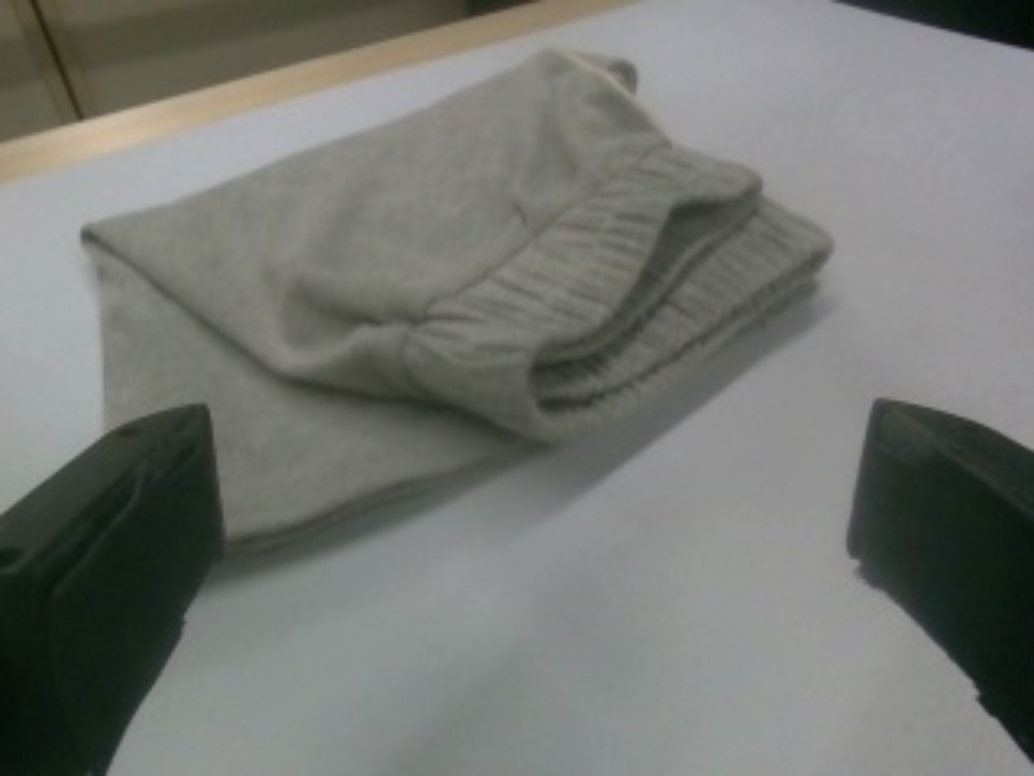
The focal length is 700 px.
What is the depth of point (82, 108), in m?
1.285
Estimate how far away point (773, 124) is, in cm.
35.6
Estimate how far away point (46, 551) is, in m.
0.061
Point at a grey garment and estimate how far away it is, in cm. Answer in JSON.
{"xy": [424, 299], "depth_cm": 20.0}
